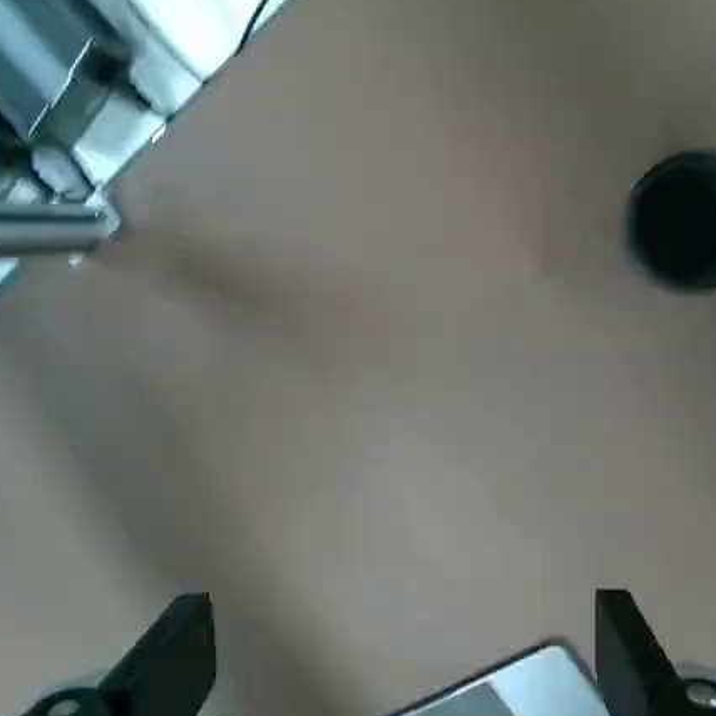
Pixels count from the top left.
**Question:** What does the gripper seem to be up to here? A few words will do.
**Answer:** Reaching over a tabletop

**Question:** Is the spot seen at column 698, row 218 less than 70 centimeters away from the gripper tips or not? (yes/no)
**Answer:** Yes

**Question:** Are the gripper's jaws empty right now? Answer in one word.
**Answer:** Yes

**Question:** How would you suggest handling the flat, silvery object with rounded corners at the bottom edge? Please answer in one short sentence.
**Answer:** Grip it gently by its edges to avoid scratching its flat surface.

